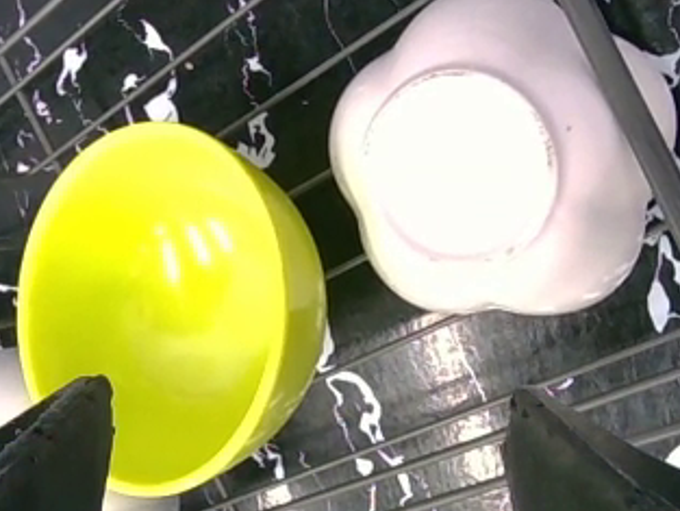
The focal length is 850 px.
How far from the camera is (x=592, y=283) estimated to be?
23.4 centimetres

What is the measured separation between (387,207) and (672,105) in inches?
3.51

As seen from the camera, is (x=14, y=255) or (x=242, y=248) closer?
(x=242, y=248)

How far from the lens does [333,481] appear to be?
1.096 feet

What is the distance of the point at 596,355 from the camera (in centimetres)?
28.1

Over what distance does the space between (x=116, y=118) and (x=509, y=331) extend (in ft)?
0.57

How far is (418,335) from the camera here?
0.30m

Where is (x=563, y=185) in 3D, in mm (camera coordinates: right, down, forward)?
(55, -17, 214)

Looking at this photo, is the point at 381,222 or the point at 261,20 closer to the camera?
the point at 381,222

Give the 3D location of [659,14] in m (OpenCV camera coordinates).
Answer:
(0.092, -0.070, 0.252)

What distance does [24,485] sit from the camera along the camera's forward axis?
10.5 cm

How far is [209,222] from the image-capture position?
0.915 ft

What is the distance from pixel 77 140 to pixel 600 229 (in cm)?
20.1

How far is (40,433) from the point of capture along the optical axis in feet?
0.38

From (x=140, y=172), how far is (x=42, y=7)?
0.393 ft

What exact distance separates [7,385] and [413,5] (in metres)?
0.19

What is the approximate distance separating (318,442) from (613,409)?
11.4 cm

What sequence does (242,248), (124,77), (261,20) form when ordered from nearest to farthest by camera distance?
(242,248)
(261,20)
(124,77)

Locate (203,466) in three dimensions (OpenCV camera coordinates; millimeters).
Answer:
(-38, 59, 234)

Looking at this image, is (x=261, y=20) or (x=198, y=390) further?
(x=261, y=20)

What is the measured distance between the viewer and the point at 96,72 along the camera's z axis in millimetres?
339

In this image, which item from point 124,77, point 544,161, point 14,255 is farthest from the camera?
point 14,255

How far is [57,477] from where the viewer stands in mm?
118
